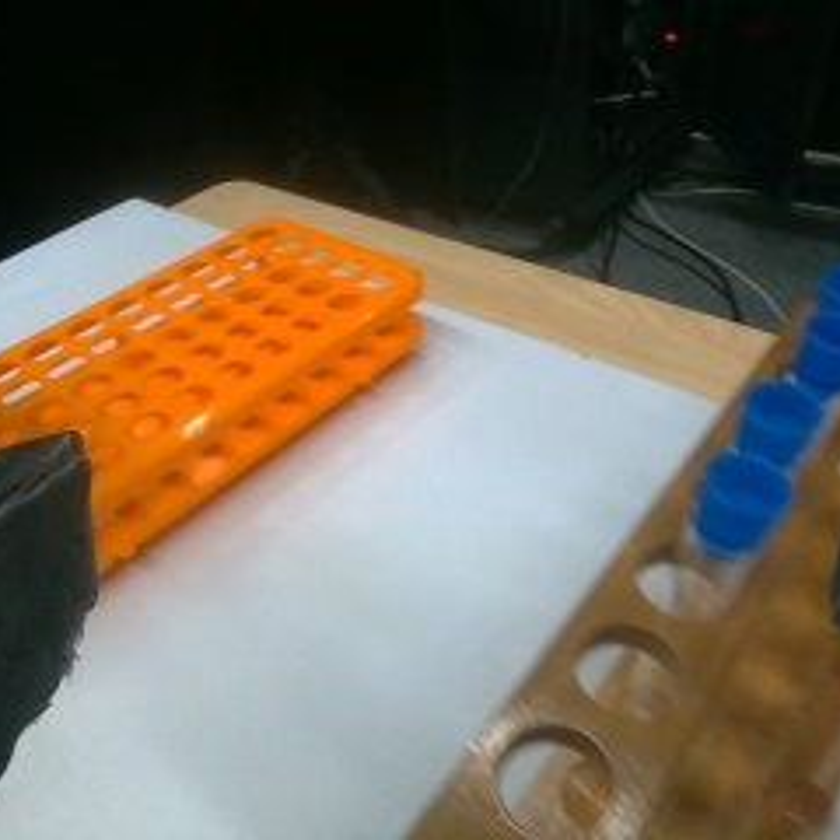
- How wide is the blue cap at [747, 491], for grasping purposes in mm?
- 15 mm
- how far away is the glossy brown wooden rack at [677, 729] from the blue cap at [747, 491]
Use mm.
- 50 mm
